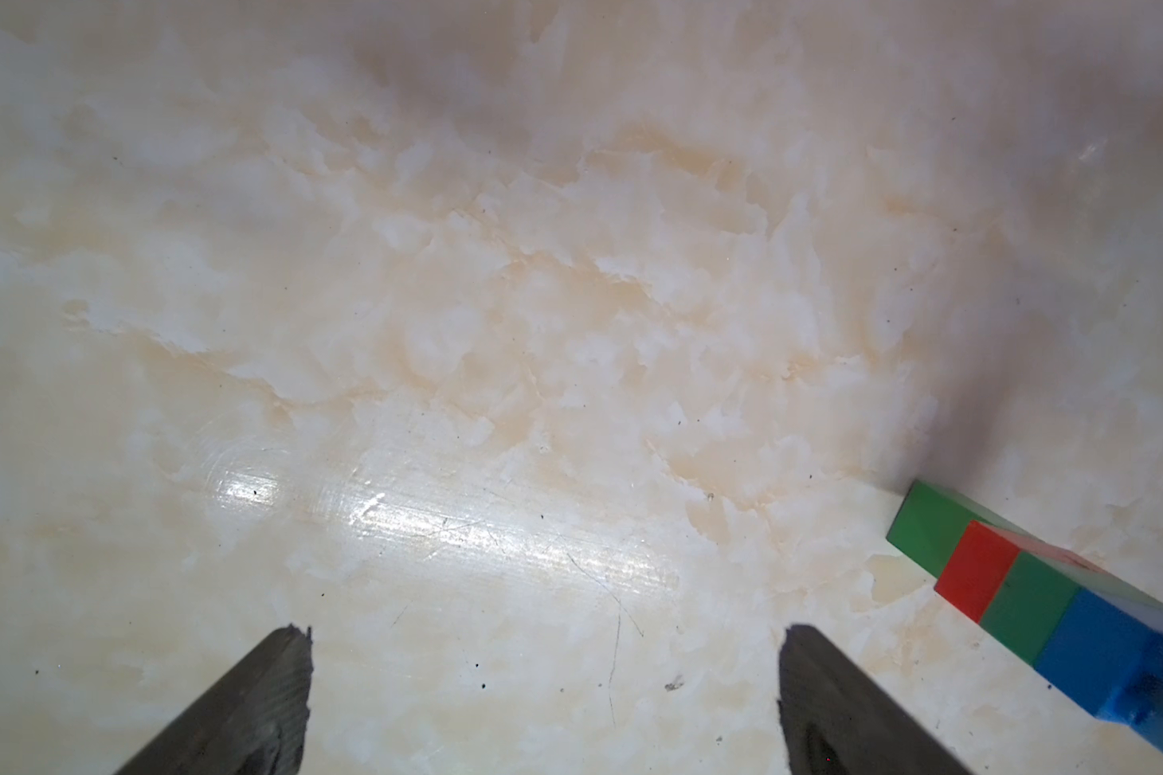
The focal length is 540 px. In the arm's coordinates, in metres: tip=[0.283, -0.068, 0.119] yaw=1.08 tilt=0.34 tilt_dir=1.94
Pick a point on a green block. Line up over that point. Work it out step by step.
Green block: at (933, 515)
Spot straight below the gripper: (469, 445)
Offset right in the picture ≈ 0.204 m
Offset up in the picture ≈ -0.044 m
Picture right, in the arm's axes = (cos(yaw), sin(yaw)) = (cos(1.08), sin(1.08)) = (0.471, 0.882)
Picture up, in the arm's axes = (-sin(yaw), cos(yaw)) = (-0.882, 0.471)
Move = offset right × picture right + offset up × picture up = 0.204 × (0.471, 0.882) + (-0.044) × (-0.882, 0.471) = (0.135, 0.159) m
Goal = tip + move = (0.283, -0.068) + (0.135, 0.159) = (0.418, 0.091) m
Distance to move = √(0.135² + 0.159²) = 0.209 m
Lined up before moving (within 0.02 m)? 0.209 ≥ 0.02, so no
